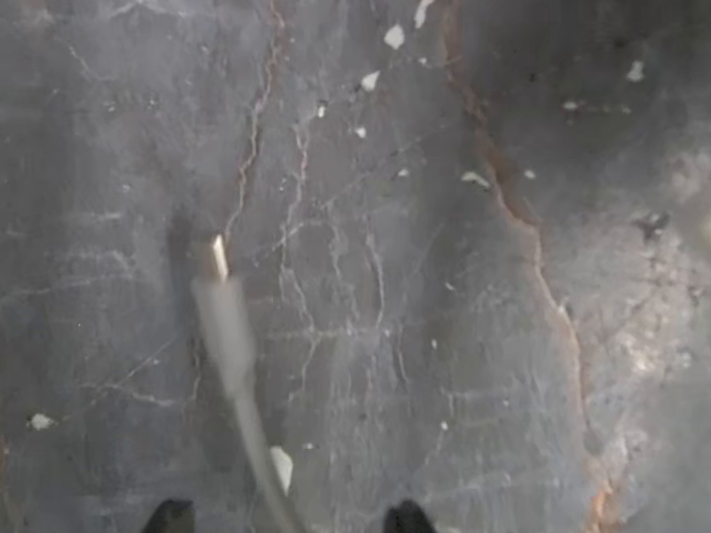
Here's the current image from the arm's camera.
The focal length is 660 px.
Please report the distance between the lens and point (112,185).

13.3 centimeters

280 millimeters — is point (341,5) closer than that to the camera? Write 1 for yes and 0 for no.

1

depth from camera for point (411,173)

13.1 centimeters

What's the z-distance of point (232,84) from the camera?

12.6 centimeters

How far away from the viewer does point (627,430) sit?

14.5 centimeters

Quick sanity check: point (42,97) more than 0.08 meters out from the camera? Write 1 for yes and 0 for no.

1

